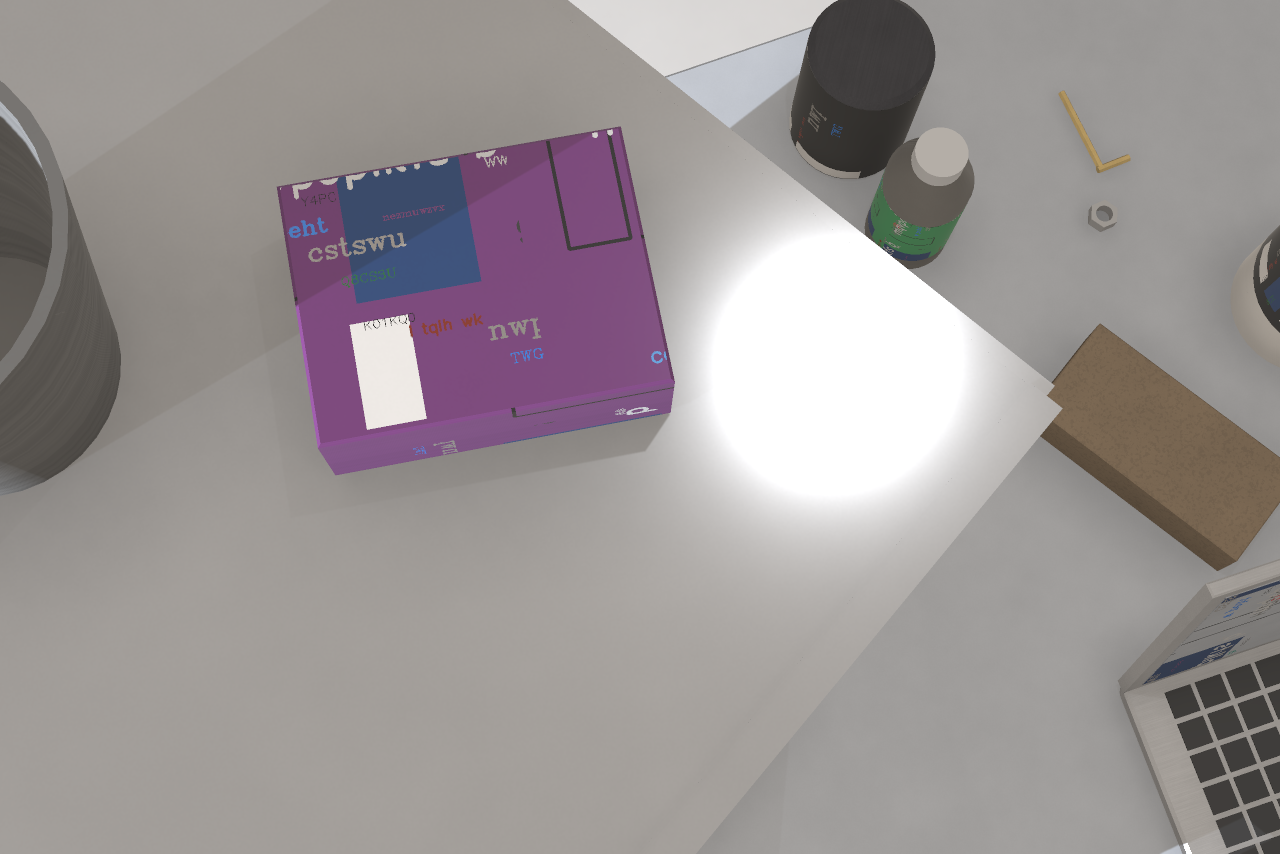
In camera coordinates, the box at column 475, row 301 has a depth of 40 cm.
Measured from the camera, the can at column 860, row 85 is 100 cm away.
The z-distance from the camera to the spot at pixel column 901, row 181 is 101 cm.
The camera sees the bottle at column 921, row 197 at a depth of 100 cm.
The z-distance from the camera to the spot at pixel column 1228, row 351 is 108 cm.
